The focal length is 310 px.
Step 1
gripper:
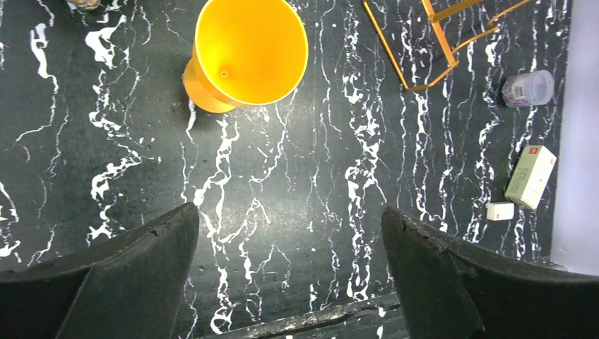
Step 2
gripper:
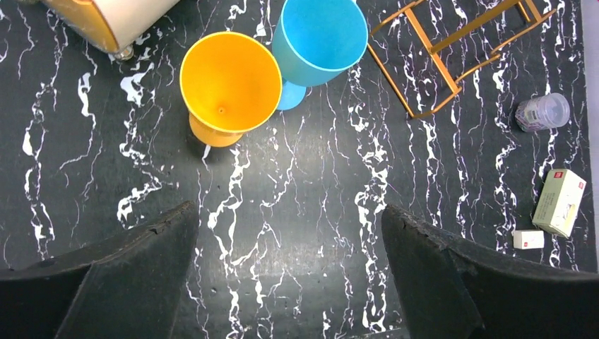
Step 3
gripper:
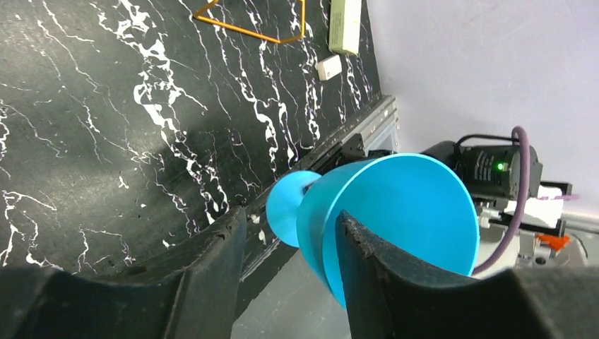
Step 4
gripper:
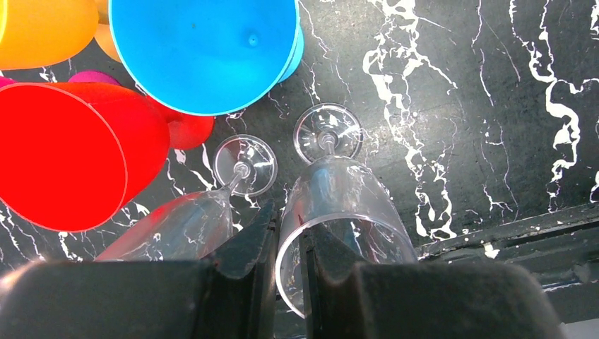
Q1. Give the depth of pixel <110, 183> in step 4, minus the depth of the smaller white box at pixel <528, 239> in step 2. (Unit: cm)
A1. -34.1

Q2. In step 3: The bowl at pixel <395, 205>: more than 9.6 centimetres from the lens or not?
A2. Yes.

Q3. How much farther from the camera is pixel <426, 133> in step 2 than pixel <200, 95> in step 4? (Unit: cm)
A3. 33.7

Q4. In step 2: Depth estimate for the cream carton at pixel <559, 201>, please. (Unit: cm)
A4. 53.7

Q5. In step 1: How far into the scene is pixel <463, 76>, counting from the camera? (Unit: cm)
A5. 52.1

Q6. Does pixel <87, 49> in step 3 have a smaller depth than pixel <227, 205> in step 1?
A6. Yes.

